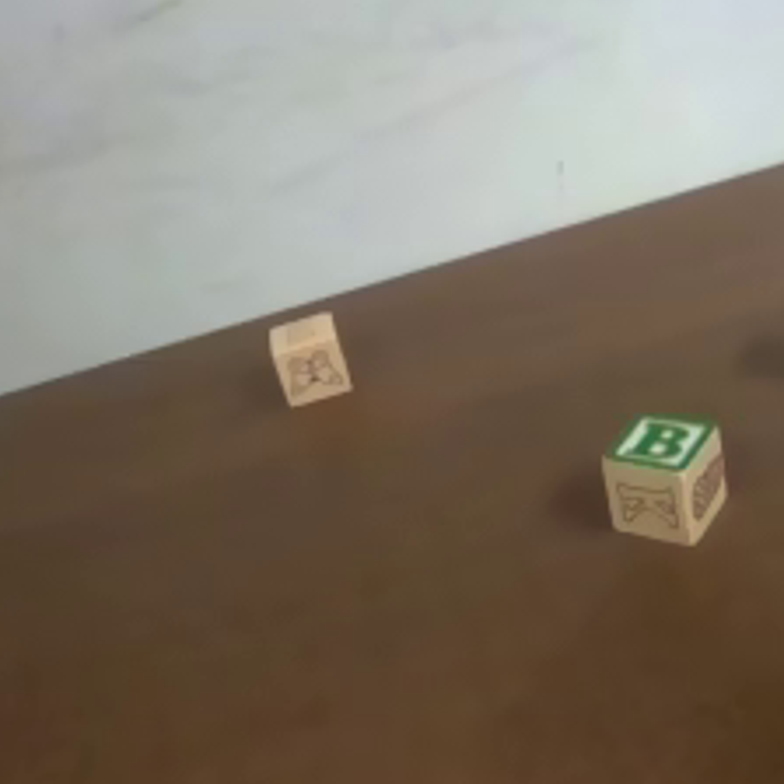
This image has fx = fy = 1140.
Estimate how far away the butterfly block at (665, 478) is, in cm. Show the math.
Real span ≈ 4.1 cm
Edge pixels: (665, 418), (665, 540)
Span in the image = 540 − 418 = 122 px
Distance from the camera = focal length × real span ÷ span in the image = 1140 × 4.1 ÷ 122 = 38.3 cm
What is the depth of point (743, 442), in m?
0.420
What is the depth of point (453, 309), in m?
0.579
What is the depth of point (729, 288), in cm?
52.0
